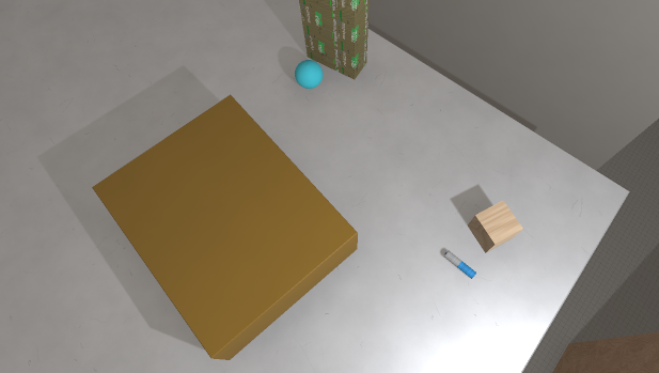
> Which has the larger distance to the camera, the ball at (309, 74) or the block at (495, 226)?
the ball
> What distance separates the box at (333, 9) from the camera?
roughly 22.3 inches
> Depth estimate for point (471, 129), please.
roughly 25.0 inches
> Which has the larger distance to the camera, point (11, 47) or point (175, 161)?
point (11, 47)
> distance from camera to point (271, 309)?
roughly 19.3 inches
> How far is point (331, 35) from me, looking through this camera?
roughly 24.3 inches
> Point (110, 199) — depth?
roughly 21.2 inches
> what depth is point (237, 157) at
roughly 21.7 inches
